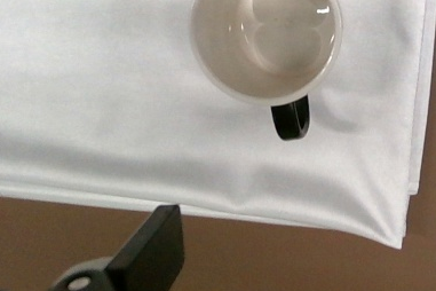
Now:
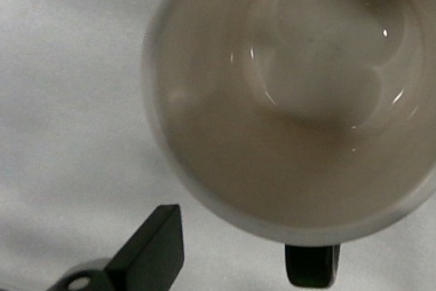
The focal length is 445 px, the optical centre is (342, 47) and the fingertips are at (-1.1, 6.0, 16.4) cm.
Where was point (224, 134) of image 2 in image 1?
[234, 70]
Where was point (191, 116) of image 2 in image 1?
[216, 60]
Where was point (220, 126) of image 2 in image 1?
[231, 66]
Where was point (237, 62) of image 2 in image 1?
[235, 37]
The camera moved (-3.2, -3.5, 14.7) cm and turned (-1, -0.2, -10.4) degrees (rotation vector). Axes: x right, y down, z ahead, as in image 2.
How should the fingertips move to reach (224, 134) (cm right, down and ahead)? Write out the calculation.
In image 1: (234, 70)
Lens distortion: small
Without the rotation = (234, 70) rotated by (1, 0.2, 10.4) degrees = (234, 43)
Shift in y = 43 - 134 = -91 px
Pixels from centre = 43 - 47 = -4 px
Depth = (focal length * move down - pixels from centre * move ahead) / shift = (445 * (-3.5) - (-4) * 14.7) / (-91) = (-1557.5 - (-58.8)) / (-91) = -1498.7 / (-91) = 16.5 cm
Right of the camera = (x - centre x) * depth / focal length = (224 - 342) * 16.5 / 445 = -4.4 cm
Down from the camera = (y - centre y) * depth / focal length = (134 - 47) * 16.5 / 445 = 3.2 cm
From the fingertips = (right, down, depth) - fingertips = (-4.4, 3.2, 16.5) - (-1.1, 6.0, 16.4) = (-3.3, -2.8, 0.1) cm
Between the fingers? no
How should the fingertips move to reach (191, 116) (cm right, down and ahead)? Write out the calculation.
In image 1: (216, 60)
Lens distortion: small
Without the rotation = (216, 60) rotated by (1, 0.2, 10.4) degrees = (218, 29)
Shift in y = 29 - 116 = -87 px
Pixels from centre = 29 - 47 = -18 px
Depth = (focal length * move down - pixels from centre * move ahead) / shift = (445 * (-3.5) - (-18) * 14.7) / (-87) = (-1557.5 - (-264.6)) / (-87) = -1292.9 / (-87) = 14.9 cm
Right of the camera = (x - centre x) * depth / focal length = (191 - 342) * 14.9 / 445 = -5.1 cm
Down from the camera = (y - centre y) * depth / focal length = (116 - 47) * 14.9 / 445 = 2.3 cm
From the fingertips = (right, down, depth) - fingertips = (-5.1, 2.3, 14.9) - (-1.1, 6.0, 16.4) = (-4.0, -3.7, -1.5) cm
Between the fingers? no
